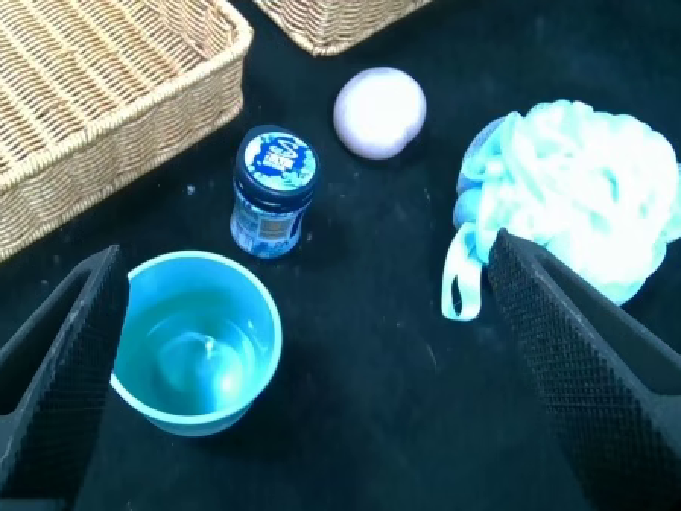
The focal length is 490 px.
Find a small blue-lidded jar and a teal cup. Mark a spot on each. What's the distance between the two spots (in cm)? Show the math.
Small blue-lidded jar: at (275, 161), depth ≈ 27.5 cm
Teal cup: at (198, 350), depth ≈ 30.0 cm
Offset in the image plane ≈ 11.9 cm
Depth offset = 30.0 - 27.5 = 2.5 cm
Total distance = sqrt(offset in the image plane^2 + depth offset^2) = sqrt(11.9^2 + 2.5^2) = 12.2 cm
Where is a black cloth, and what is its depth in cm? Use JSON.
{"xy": [391, 446], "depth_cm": 29.4}
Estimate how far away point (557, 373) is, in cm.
9.3
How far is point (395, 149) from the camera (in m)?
0.366
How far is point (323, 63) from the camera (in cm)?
41.9
